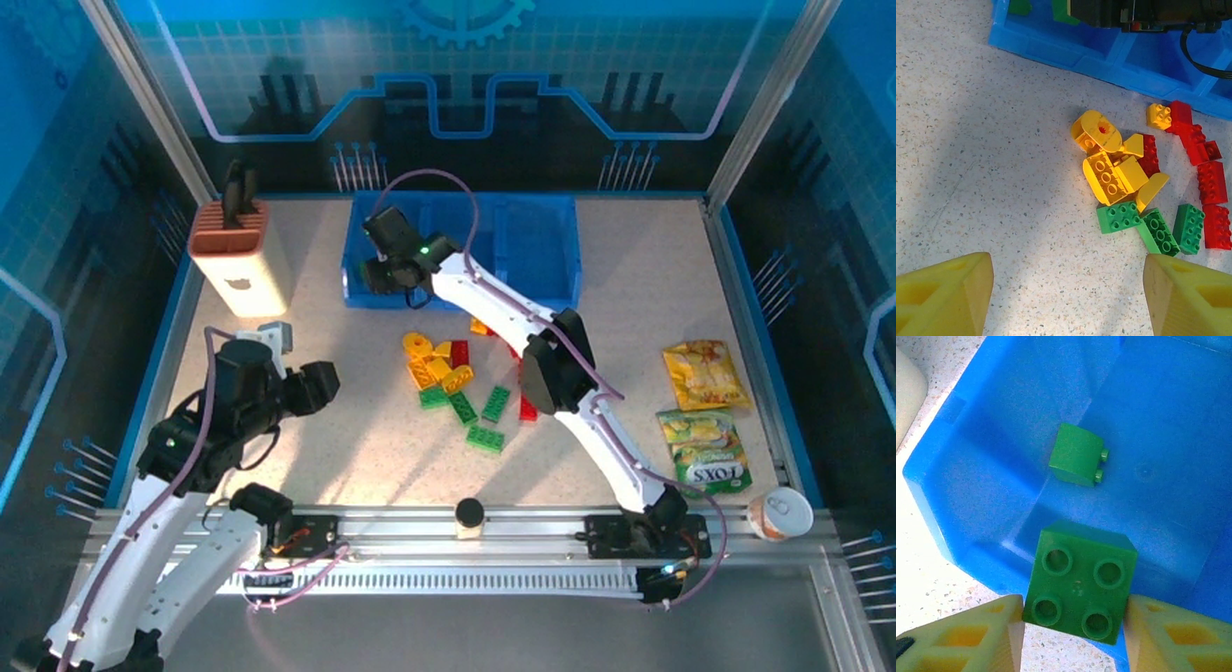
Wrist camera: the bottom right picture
How far are the pincers' tips from the green brick at pixel (1081,585)? (Unit: meters) Answer in JSON.
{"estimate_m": 0.013}
